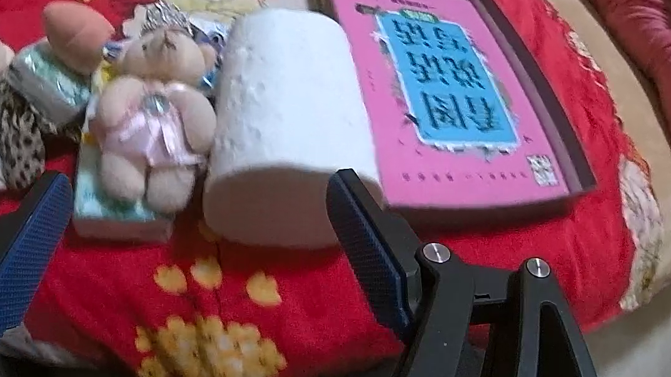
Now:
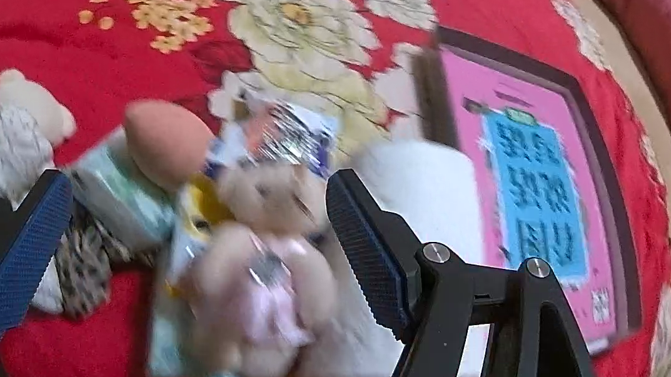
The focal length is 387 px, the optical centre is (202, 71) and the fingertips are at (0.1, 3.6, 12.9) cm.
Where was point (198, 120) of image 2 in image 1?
[102, 17]
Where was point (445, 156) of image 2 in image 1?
[313, 20]
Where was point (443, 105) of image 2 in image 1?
[332, 9]
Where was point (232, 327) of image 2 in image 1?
[131, 154]
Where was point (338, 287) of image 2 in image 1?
[217, 115]
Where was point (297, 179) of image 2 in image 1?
[171, 33]
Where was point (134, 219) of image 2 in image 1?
[56, 94]
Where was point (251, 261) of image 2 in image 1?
[141, 100]
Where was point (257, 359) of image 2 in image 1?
[157, 182]
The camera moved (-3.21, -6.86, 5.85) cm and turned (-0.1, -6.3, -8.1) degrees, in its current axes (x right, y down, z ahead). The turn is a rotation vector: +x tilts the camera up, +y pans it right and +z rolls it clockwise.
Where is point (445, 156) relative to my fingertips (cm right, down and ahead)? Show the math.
Same point in image 1: (313, 20)
Lens distortion: too large to triangulate
Depth ~ 17.1 cm
Right of the camera ~ 12.8 cm
Down from the camera ~ 4.5 cm
From the fingertips = (right, down, depth) - fingertips = (12.8, 4.5, 17.1) - (0.1, 3.6, 12.9) = (12.7, 0.9, 4.2) cm
Between the fingers? no
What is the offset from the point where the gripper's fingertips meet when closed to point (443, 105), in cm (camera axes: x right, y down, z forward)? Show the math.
Same point in image 1: (332, 9)
Lens distortion: too large to triangulate
Depth ~ 26.0 cm
Right of the camera ~ 18.9 cm
Down from the camera ~ 2.7 cm
From the fingertips = (right, down, depth) - fingertips = (18.9, 2.7, 26.0) - (0.1, 3.6, 12.9) = (18.8, -0.9, 13.1) cm
Between the fingers? no
